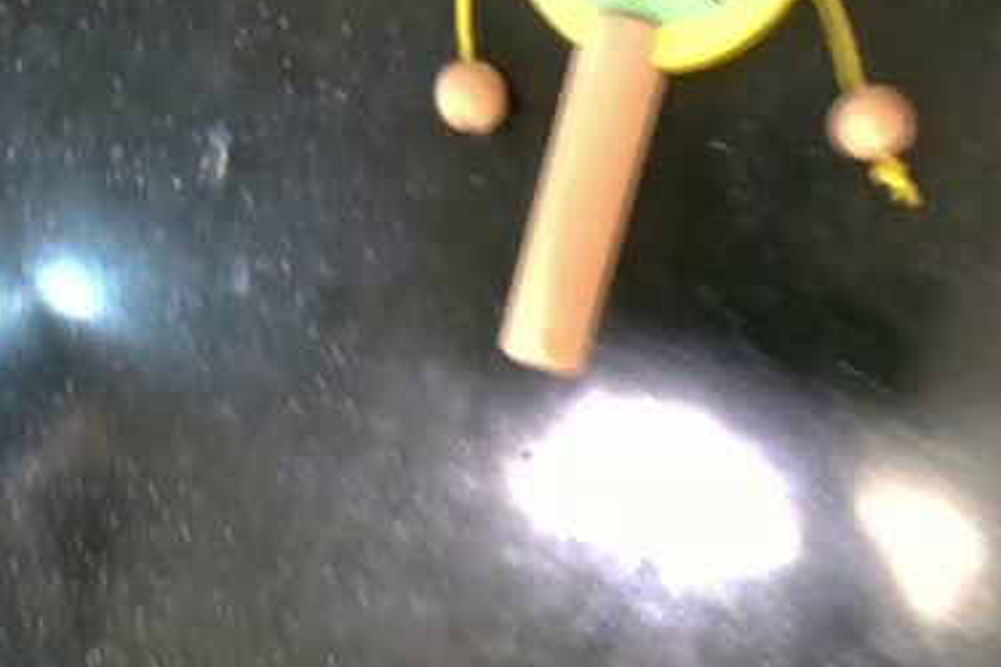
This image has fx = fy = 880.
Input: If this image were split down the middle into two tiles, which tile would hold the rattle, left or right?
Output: Right
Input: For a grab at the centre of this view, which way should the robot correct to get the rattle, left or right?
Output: Right
